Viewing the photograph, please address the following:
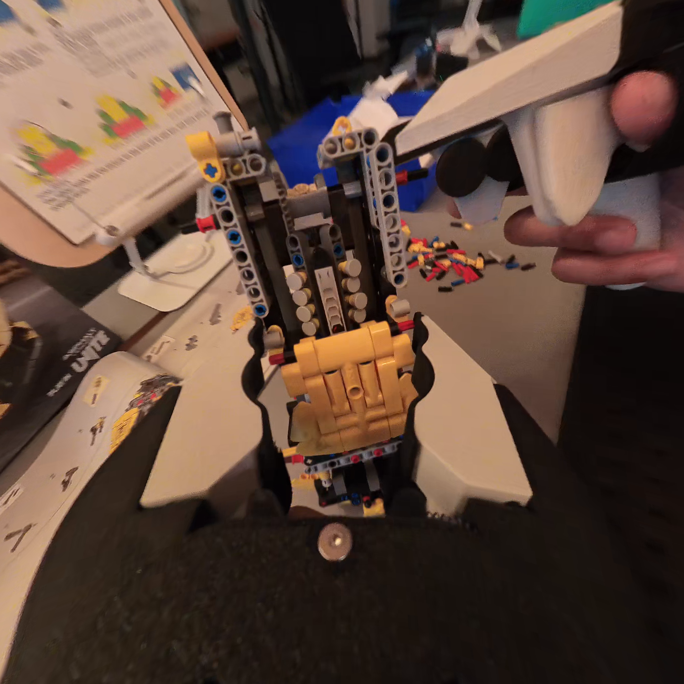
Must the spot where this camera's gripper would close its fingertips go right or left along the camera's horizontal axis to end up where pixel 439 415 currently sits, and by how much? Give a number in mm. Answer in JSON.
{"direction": "right", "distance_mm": 27}

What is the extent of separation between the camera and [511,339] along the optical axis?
0.301 meters

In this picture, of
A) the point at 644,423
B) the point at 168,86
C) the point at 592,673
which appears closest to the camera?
the point at 592,673

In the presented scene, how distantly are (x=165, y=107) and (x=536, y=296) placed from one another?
509 millimetres

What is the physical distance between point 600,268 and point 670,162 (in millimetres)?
57

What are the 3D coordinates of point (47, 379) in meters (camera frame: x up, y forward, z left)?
(-0.044, 0.340, 0.348)

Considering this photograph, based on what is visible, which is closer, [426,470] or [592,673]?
[592,673]

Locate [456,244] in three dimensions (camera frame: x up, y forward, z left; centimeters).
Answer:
(13.5, 39.8, -15.8)

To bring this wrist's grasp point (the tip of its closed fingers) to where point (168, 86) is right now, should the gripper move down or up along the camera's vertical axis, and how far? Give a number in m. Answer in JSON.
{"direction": "up", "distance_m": 0.308}

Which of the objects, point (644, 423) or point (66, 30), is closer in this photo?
point (644, 423)

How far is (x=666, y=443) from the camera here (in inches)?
8.10

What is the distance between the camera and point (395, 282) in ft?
0.424

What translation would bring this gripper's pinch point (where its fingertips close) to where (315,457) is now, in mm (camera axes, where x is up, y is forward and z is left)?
(-79, 9, 15)

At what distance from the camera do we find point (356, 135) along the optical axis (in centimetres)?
10.6

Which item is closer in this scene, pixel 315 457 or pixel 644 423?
pixel 315 457

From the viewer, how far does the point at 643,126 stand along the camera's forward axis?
94mm

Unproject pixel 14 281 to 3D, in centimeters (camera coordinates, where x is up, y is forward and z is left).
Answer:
(6.4, 30.4, 34.7)

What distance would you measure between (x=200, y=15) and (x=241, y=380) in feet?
16.449

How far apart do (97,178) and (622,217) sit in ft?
1.522

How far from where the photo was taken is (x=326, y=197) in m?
0.122

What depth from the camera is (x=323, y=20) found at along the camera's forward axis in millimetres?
1127

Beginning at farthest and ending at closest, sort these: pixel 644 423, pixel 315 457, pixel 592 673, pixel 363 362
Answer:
pixel 644 423, pixel 315 457, pixel 363 362, pixel 592 673

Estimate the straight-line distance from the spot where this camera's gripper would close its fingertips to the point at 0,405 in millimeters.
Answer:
406

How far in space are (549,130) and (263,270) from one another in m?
0.114

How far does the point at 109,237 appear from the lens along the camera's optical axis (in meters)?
0.322

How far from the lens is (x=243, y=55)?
1.675 m

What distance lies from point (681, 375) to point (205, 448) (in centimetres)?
34.6
